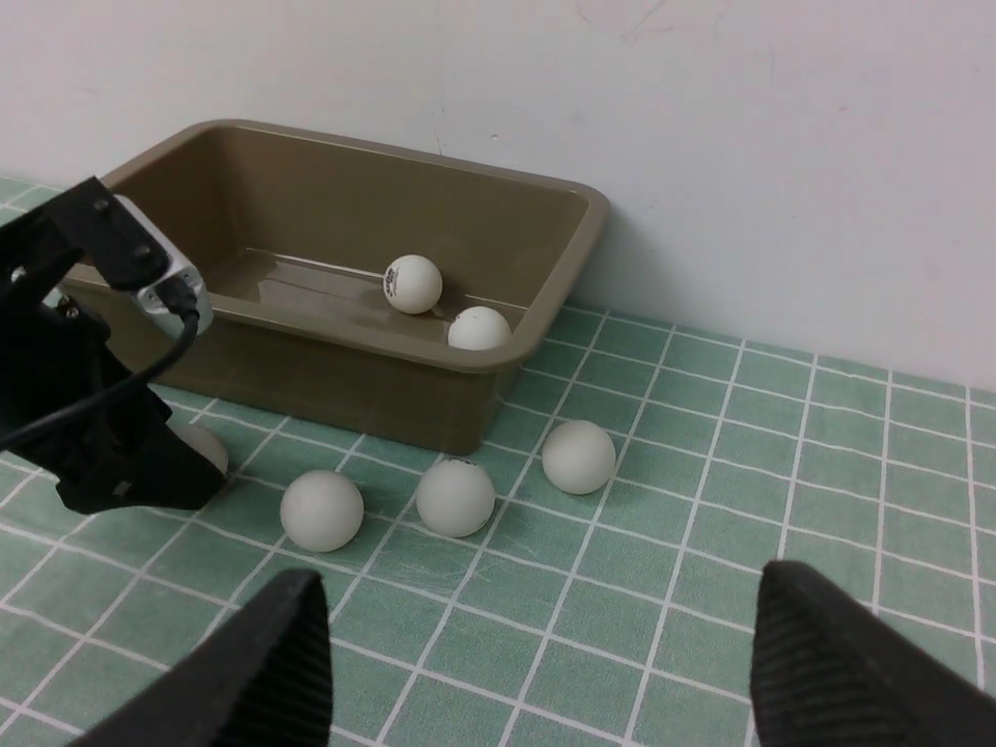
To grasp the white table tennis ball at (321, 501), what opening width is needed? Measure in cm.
3.9 cm
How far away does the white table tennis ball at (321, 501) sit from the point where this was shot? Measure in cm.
45.3 cm
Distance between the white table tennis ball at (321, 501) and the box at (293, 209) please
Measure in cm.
30.2 cm
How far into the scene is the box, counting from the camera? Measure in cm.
68.3 cm
